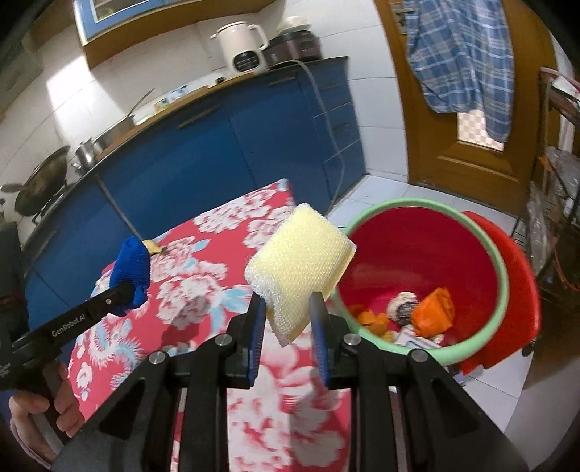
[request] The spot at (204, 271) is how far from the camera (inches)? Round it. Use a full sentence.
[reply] The spot at (204, 271) lies at roughly 13 in from the camera.
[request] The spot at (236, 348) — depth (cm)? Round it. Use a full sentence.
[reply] The camera sees the spot at (236, 348) at a depth of 8 cm.
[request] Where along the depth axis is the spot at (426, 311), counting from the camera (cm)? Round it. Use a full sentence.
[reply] The distance from the camera to the spot at (426, 311) is 34 cm.
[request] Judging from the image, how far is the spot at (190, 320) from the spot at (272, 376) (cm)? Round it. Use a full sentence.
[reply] The direct distance between the spot at (190, 320) and the spot at (272, 376) works out to 14 cm.
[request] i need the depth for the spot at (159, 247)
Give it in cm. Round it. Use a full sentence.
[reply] The spot at (159, 247) appears at a camera distance of 41 cm.
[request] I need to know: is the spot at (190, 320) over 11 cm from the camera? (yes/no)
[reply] yes
